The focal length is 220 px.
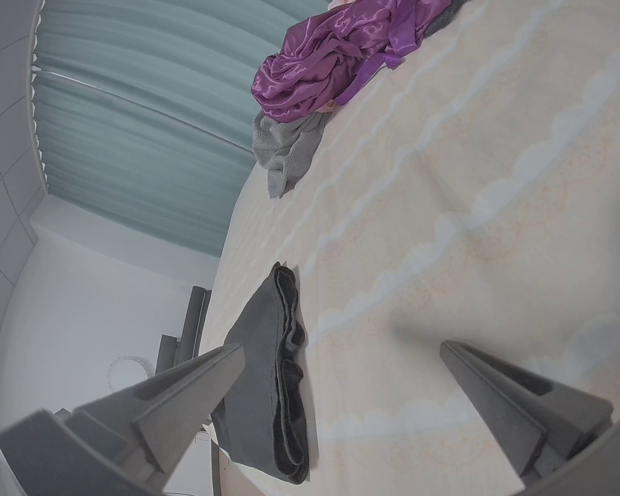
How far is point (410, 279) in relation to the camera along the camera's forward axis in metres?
0.11

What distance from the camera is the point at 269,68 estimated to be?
0.28 metres

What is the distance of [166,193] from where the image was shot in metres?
1.92

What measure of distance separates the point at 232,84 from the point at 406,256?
5.436 ft

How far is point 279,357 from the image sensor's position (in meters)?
0.19

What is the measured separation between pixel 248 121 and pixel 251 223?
119.8 cm

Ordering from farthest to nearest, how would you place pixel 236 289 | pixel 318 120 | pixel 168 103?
1. pixel 168 103
2. pixel 236 289
3. pixel 318 120

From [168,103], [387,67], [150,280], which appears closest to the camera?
[387,67]

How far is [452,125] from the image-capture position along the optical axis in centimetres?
11.0

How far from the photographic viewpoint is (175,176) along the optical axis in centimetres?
178.0

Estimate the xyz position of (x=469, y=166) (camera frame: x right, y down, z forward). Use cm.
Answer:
(8.6, -4.5, 9.5)

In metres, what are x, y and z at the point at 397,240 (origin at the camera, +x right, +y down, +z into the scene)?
(0.055, -0.004, 0.130)

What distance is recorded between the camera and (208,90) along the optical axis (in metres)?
1.23

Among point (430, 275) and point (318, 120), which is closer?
point (430, 275)

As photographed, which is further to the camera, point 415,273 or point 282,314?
point 282,314

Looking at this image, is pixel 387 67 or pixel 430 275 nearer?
pixel 430 275

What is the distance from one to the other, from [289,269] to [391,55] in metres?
0.28

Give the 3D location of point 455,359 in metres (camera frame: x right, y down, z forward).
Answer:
(0.057, 0.046, 0.070)

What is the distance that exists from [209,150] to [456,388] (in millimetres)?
1964

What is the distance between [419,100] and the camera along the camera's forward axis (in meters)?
0.14

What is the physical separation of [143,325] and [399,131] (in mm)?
2899

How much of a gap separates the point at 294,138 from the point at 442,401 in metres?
0.37

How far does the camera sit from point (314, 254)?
0.23m
